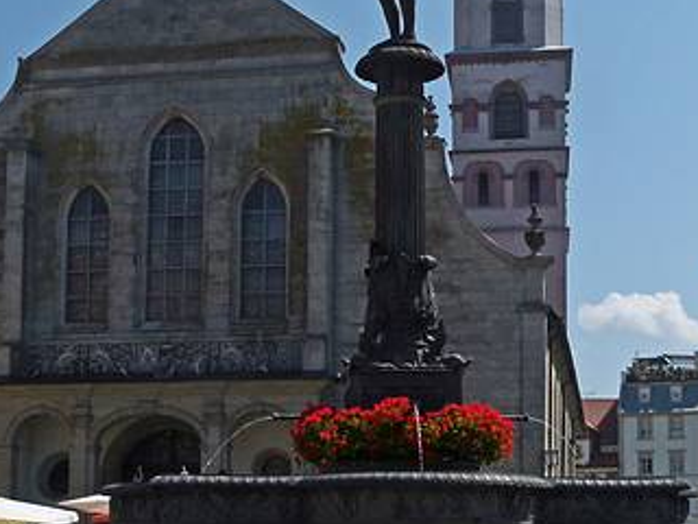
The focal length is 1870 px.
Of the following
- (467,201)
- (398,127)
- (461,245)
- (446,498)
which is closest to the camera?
(446,498)

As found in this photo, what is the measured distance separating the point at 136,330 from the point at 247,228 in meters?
3.60

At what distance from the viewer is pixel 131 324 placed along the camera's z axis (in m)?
44.8

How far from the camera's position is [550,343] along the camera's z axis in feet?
153

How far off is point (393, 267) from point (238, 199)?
80.0 ft

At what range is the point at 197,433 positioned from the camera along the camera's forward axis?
44.0 metres

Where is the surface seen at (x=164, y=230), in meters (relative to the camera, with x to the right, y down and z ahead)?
(-4.46, -0.77, 45.33)

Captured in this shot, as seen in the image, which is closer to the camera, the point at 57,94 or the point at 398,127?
the point at 398,127

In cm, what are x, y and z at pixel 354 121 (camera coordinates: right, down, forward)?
(13, -338, 4479)

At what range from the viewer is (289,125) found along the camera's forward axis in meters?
44.9

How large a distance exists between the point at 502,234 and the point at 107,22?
105ft

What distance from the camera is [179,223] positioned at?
149 ft

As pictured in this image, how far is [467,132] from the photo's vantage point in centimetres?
7958

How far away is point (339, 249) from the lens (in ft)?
144

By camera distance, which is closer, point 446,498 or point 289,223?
point 446,498

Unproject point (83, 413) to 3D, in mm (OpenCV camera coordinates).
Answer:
(-6177, 3524, 43946)

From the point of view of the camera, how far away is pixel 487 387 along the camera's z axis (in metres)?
42.8

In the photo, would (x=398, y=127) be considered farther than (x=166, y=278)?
No

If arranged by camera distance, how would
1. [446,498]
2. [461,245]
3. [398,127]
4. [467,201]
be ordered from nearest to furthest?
[446,498] < [398,127] < [461,245] < [467,201]

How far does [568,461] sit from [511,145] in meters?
19.9

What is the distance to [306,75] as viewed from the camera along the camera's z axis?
45344mm

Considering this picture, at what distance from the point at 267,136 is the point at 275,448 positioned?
7454mm

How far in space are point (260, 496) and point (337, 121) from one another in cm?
2748
